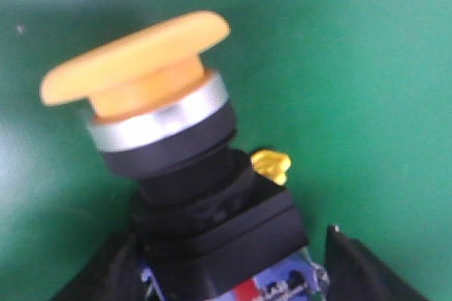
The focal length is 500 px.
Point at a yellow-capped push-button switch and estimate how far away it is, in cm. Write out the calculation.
Position in the image: (141, 72)
Edges: (125, 37), (153, 109)
Size in pixels = sqrt((153 - 125)**2 + (109 - 37)**2) = 77 px
Actual size ~ 1.4 cm
Distance from the camera = focal length * actual size / size in pixels = 500 * 1.4 / 77 = 9.1 cm
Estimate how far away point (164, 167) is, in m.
0.097
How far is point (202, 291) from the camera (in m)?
0.104
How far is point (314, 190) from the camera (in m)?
0.128
